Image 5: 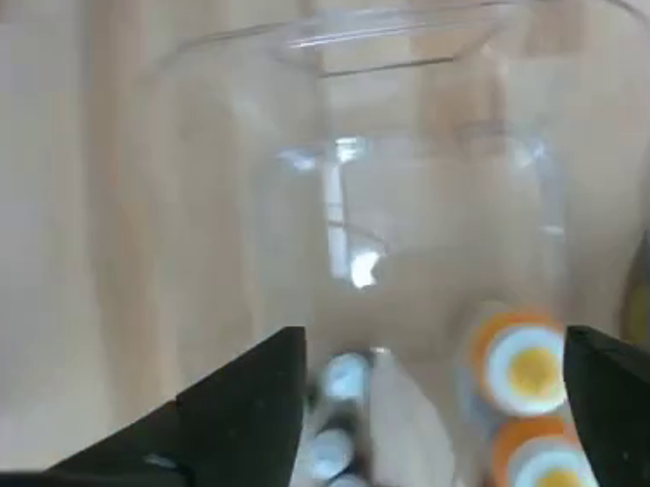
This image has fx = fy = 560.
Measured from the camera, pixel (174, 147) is 29.1cm away.
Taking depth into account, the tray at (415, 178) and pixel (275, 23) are 10.4cm apart.
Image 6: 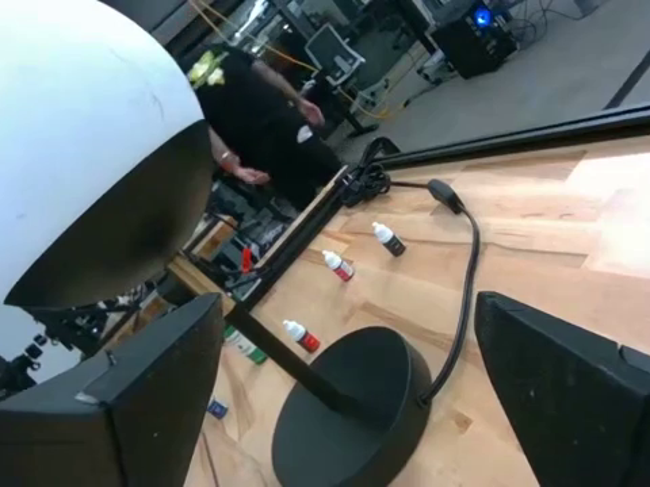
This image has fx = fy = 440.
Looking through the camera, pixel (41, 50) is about 20.8cm away.
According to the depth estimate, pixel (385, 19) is 463.8cm from the camera.
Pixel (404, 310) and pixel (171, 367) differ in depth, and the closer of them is pixel (171, 367).
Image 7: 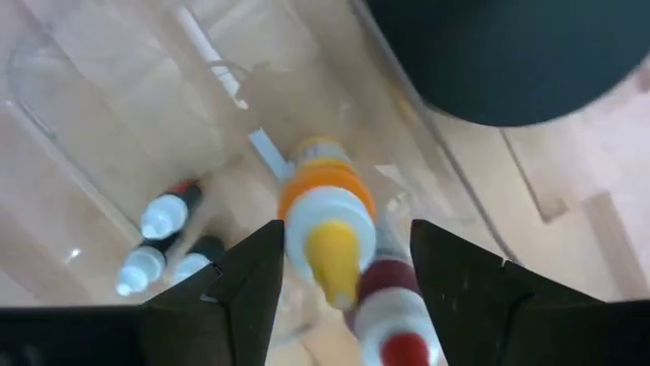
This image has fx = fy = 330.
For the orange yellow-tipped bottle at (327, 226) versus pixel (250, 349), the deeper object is the orange yellow-tipped bottle at (327, 226).
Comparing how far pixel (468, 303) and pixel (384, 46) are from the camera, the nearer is pixel (468, 303).
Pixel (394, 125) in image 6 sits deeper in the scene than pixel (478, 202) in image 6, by 414.1cm.
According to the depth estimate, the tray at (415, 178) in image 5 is 27.2cm from the camera.
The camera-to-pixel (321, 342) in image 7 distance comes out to 22.5cm.
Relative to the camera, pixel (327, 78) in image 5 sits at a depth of 28.1cm.
